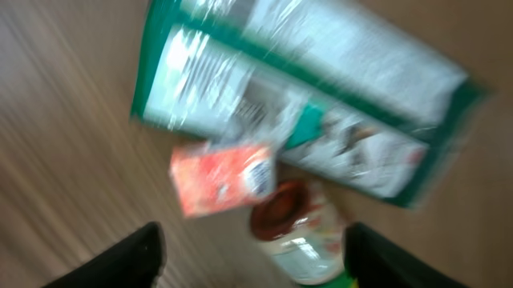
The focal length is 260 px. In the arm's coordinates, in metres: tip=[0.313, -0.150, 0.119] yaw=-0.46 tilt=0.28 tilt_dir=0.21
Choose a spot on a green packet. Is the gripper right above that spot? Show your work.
Green packet: pixel (294, 73)
Spot straight below the gripper: (225, 152)
Gap right in the image ≈ 0.056 m
Gap up in the image ≈ 0.057 m
Image right, in the arm's axes = (cos(yaw), sin(yaw)) = (cos(-0.46), sin(-0.46)) = (0.896, -0.444)
Image up, in the arm's axes = (-sin(yaw), cos(yaw)) = (0.444, 0.896)
Move = gap right × image right + gap up × image up = 0.056 × (0.896, -0.444) + 0.057 × (0.444, 0.896) = (0.075, 0.026) m
Target = tip + move = (0.313, -0.150) + (0.075, 0.026) = (0.388, -0.124) m
Distance to move = √(0.075² + 0.026²) = 0.079 m
Lined up (within 0.02 m)? 0.079 ≥ 0.02, so no
